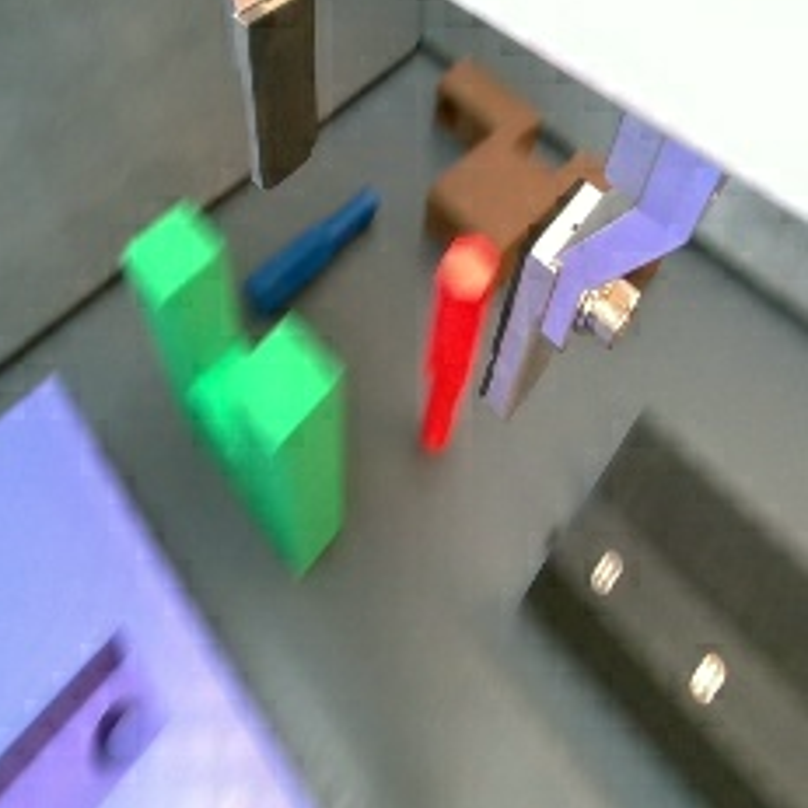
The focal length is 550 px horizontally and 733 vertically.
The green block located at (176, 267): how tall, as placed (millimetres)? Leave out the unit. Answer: 99
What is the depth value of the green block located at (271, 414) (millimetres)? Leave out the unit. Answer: 193
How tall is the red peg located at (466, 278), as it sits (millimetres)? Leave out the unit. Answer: 99
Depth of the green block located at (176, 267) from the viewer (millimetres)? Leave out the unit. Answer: 224
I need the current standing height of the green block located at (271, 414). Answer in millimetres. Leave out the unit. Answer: 99
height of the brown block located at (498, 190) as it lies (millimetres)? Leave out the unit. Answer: 32
